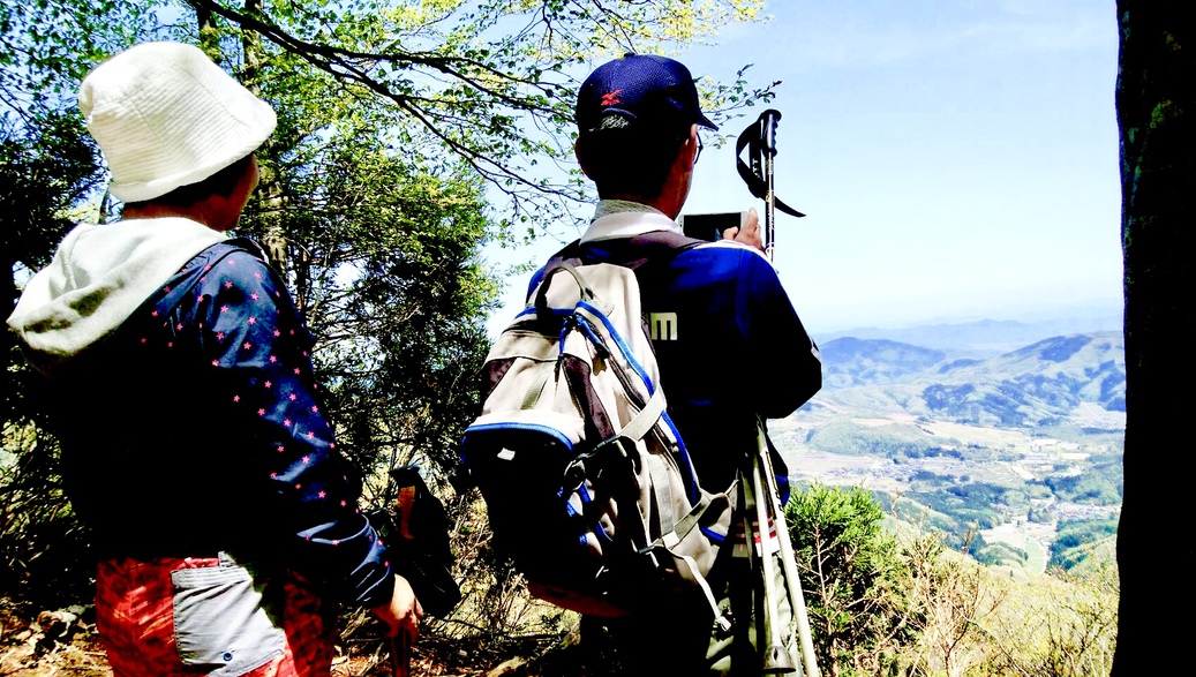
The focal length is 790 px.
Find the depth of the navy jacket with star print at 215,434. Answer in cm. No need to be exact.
approximately 112 centimeters
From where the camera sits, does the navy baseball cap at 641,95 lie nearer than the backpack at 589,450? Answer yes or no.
no
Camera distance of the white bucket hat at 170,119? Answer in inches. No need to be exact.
approximately 46 inches
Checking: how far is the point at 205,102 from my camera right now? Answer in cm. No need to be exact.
approximately 121 centimeters
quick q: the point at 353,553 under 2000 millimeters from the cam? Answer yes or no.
yes
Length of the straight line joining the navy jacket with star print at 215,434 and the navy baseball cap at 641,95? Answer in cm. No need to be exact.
approximately 84 centimeters
